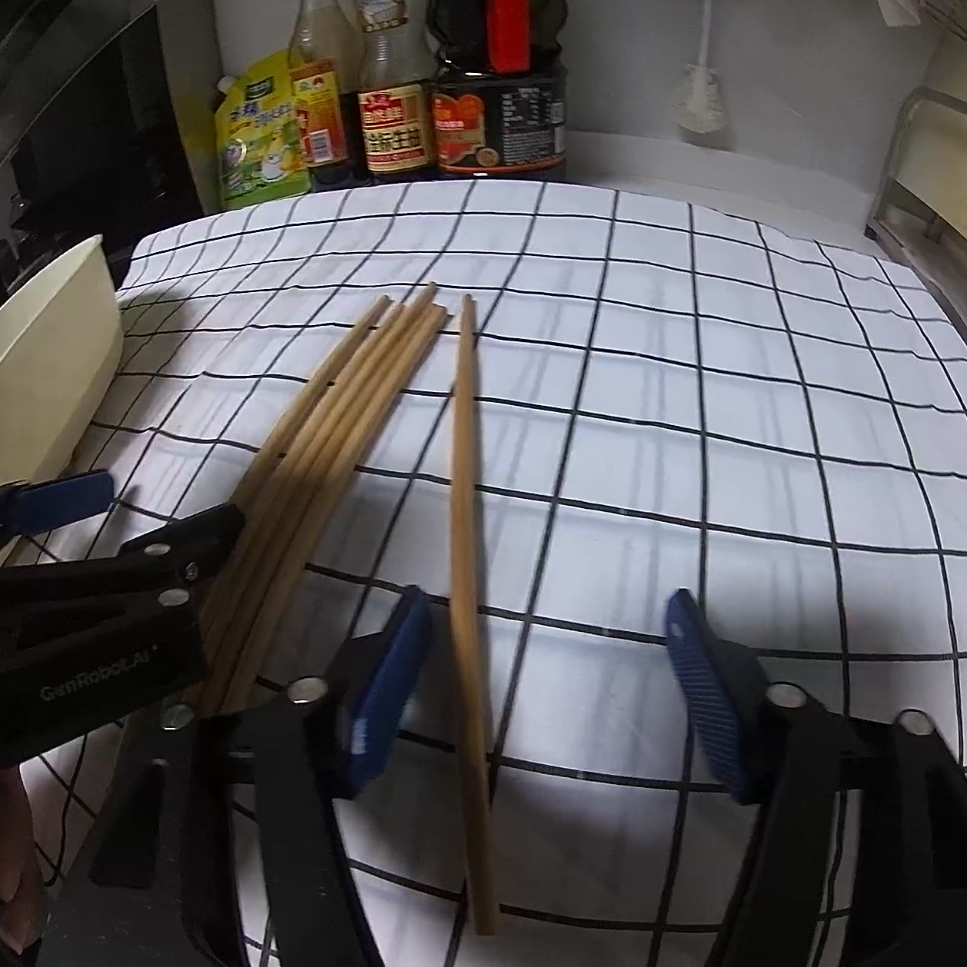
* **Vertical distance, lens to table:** 12 cm
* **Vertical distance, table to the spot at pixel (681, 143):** 4 cm
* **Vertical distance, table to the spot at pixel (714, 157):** 3 cm
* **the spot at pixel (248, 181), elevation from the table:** 3 cm
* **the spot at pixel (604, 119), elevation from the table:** 5 cm
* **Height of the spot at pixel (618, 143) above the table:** 3 cm
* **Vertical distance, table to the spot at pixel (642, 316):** 0 cm
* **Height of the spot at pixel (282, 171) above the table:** 3 cm
